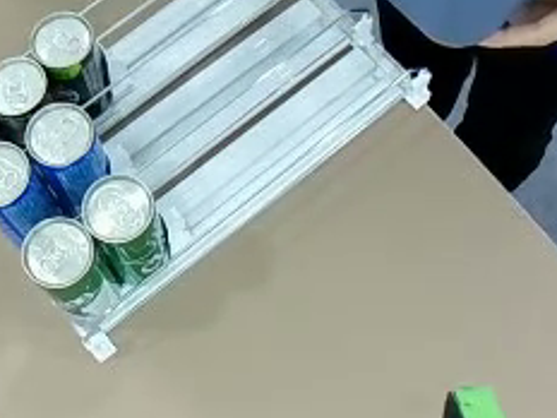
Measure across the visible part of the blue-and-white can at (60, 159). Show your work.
Physical size ≈ 4.6 cm
Edges: (42, 172), (94, 137)
Size in pixels = √((94 - 42)² + (172 - 137)²) = 63 px
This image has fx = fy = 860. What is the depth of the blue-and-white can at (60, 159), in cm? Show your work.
Distance = focal length · physical size / size in pixels = 860 · 4.6 / 63 = 62.8 cm
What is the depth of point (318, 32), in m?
0.81
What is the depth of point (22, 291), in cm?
73.8
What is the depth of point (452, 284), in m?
0.71
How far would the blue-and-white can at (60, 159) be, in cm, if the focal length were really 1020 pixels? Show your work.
Distance = focal length · physical size / size in pixels = 1020 · 4.6 / 63 = 74.5 cm
